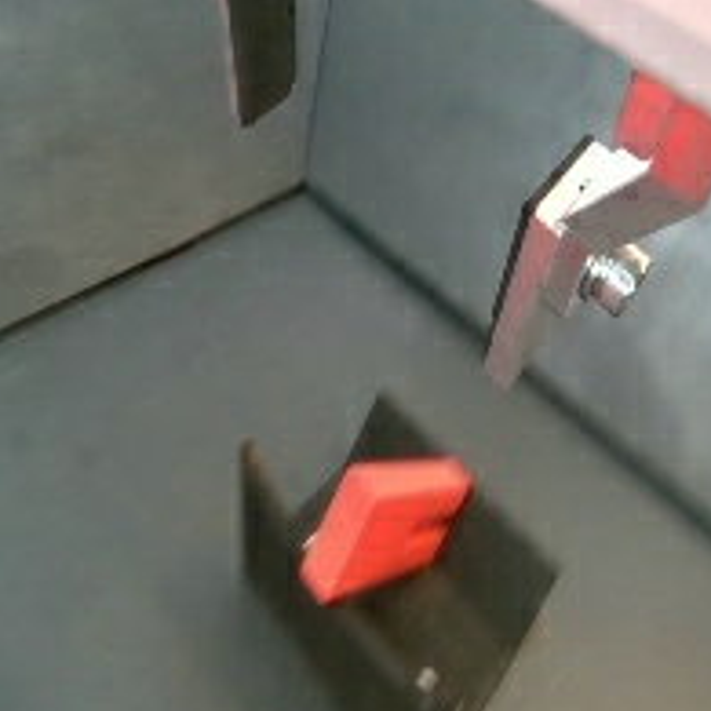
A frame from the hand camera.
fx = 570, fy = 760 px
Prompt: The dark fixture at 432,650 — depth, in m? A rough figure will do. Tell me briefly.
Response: Roughly 0.28 m from the viewpoint.

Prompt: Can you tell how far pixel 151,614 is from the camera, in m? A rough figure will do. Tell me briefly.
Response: It's roughly 0.28 m from the lens.

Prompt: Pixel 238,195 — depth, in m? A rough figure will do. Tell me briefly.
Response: The camera is 0.48 m from pixel 238,195.

